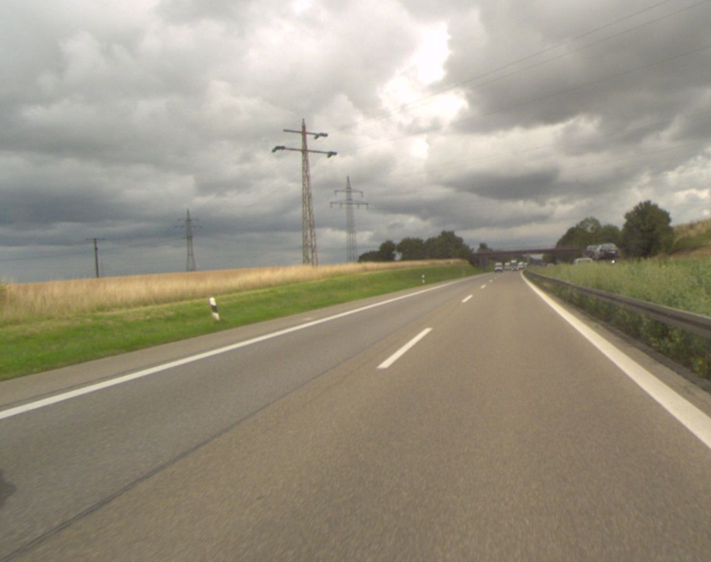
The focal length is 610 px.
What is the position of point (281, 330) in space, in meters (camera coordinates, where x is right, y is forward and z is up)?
(-1.88, 18.40, -1.40)

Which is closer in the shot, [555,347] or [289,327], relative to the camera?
[555,347]

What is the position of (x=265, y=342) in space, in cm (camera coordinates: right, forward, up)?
(-195, 1549, -146)

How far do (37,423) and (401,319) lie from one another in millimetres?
12628

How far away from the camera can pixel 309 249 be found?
60386mm

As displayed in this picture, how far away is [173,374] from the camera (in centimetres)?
1143

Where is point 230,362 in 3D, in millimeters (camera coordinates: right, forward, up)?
(-2141, 12186, -1512)

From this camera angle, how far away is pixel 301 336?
16464mm

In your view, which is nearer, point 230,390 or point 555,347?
point 230,390

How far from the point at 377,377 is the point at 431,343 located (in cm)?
392

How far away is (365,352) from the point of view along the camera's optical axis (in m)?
12.5

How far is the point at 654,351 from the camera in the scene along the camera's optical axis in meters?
9.79

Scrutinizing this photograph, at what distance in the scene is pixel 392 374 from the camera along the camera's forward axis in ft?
31.8

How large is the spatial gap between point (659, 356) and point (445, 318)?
9954 millimetres

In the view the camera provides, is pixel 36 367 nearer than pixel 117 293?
Yes

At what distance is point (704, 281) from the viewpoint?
10793mm

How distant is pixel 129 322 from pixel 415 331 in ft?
33.8

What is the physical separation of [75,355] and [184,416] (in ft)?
25.0

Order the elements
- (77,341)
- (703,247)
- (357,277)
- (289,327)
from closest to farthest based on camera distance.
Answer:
1. (77,341)
2. (289,327)
3. (357,277)
4. (703,247)

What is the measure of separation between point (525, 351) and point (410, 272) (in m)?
59.4

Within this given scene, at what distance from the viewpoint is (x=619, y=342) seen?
11.7 meters

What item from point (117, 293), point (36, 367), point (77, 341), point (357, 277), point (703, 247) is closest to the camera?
point (36, 367)

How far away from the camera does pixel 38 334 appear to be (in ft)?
59.7
